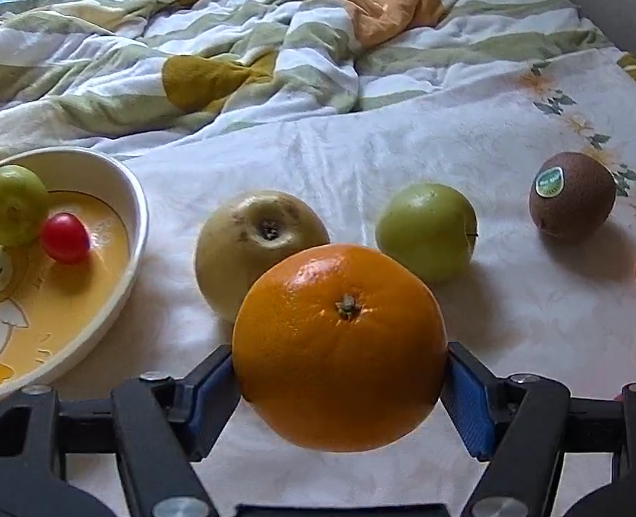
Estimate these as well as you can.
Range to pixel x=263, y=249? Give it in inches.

Roughly 9.7 in.

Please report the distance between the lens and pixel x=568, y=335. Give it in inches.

The depth is 10.4 in.

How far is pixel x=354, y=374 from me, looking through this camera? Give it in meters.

I'd say 0.115 m.

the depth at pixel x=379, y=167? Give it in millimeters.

The camera is 353 mm from pixel x=379, y=167.

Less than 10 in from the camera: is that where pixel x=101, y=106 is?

no

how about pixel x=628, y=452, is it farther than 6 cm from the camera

yes

